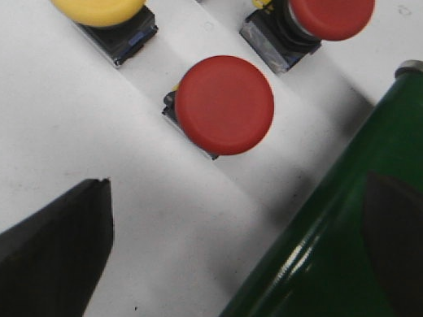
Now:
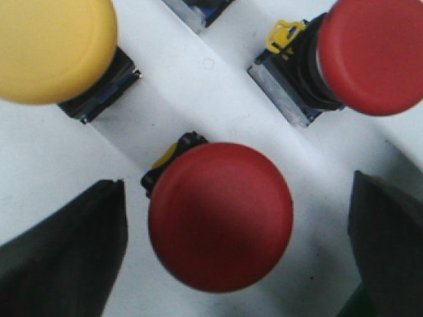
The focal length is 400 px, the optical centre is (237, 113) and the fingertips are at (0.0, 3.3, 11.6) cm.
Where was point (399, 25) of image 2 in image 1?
out of view
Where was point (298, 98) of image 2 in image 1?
[279, 45]
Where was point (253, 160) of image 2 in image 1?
[245, 66]
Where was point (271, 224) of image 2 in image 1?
[258, 110]
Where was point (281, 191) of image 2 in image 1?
[265, 88]
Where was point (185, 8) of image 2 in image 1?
out of view
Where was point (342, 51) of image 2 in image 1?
out of view
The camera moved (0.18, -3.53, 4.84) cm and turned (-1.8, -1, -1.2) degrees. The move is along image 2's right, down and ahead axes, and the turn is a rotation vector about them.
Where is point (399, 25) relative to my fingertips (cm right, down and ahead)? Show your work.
Same point in image 1: out of view, so can't triangulate
Depth ≈ 11.6 cm
Right of the camera = (x - centre x) × depth / focal length = (399 - 237) × 11.6 / 400 = 4.7 cm
Down from the camera = (y - centre y) × depth / focal length = (25 - 113) × 11.6 / 400 = -2.6 cm
From the fingertips = (right, down, depth) - fingertips = (4.7, -2.6, 11.6) - (0.0, 3.3, 11.6) = (4.7, -5.9, 0.0) cm
Between the fingers? no
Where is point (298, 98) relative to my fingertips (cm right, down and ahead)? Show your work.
Same point in image 1: (279, 45)
Lens distortion: small
With the camera's turn undone = (279, 45) rotated by (1.8, 1, 1.2) degrees = (288, 33)
Disparity in y = 33 - 98 = -65 px
Pixels from centre = 33 - 113 = -80 px
Depth = (focal length × move down - pixels from centre × move ahead) / disparity = (400 × (-3.53) - (-80) × 4.84) / (-65) = (-1412 - (-387.2)) / (-65) = -1024.8 / (-65) = 15.8 cm
Right of the camera = (x - centre x) × depth / focal length = (298 - 237) × 15.8 / 400 = 2.4 cm
Down from the camera = (y - centre y) × depth / focal length = (98 - 113) × 15.8 / 400 = -0.6 cm
From the fingertips = (right, down, depth) - fingertips = (2.4, -0.6, 15.8) - (0.0, 3.3, 11.6) = (2.4, -3.9, 4.2) cm
Between the fingers? no
